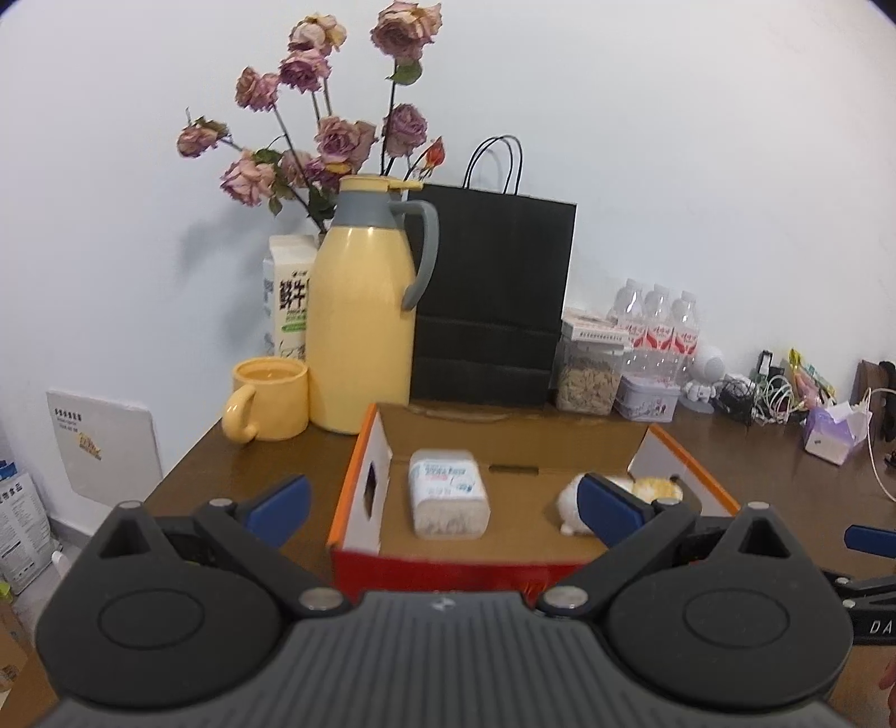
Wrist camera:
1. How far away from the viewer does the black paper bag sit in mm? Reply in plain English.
It's 619 millimetres away.
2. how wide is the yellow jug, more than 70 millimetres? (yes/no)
Yes.
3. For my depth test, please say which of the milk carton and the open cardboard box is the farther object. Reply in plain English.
It would be the milk carton.
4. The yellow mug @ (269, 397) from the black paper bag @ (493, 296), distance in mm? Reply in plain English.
352 millimetres or so.
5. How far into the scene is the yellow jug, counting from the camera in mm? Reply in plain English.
I'd estimate 476 millimetres.
